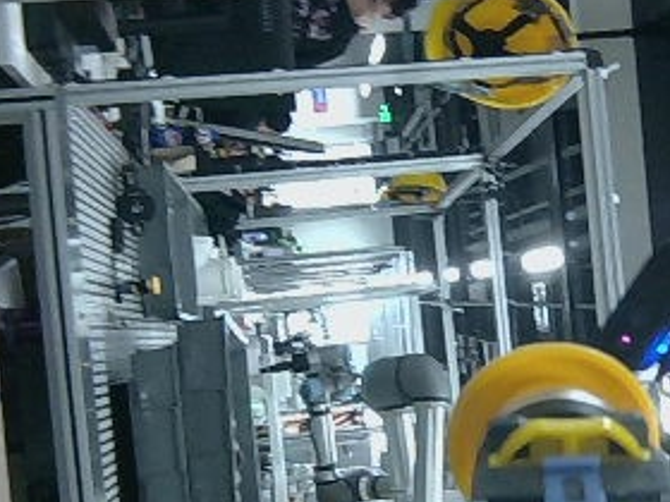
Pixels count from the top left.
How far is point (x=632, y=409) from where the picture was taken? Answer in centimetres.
19.0

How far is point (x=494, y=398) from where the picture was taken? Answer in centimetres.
19.1

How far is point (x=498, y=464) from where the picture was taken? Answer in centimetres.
16.1

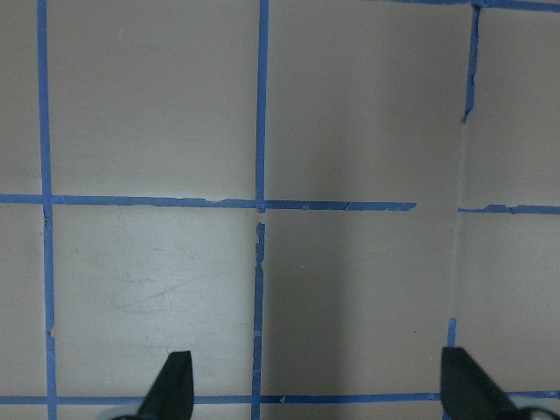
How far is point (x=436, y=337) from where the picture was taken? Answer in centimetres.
50.2

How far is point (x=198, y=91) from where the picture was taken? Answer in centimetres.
45.4

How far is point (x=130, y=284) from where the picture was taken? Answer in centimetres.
47.0

